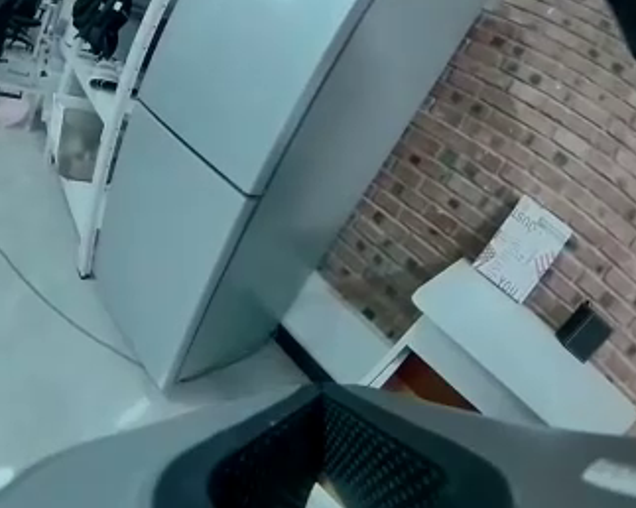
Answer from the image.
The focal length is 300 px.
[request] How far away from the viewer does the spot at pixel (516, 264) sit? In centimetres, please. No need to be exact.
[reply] Approximately 74 cm.
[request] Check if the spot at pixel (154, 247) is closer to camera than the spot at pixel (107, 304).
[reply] Yes.
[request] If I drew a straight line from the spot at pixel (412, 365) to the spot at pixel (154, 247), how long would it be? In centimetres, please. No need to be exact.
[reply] About 64 cm.
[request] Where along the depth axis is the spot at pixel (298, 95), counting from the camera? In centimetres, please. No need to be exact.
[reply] I'd estimate 45 cm.
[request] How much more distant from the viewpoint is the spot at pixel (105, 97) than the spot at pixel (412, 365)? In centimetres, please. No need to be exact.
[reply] Approximately 26 cm.
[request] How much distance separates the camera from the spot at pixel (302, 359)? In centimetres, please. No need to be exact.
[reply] Its depth is about 120 cm.
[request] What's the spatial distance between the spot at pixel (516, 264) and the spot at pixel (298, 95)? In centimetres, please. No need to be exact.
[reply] My estimate is 71 cm.
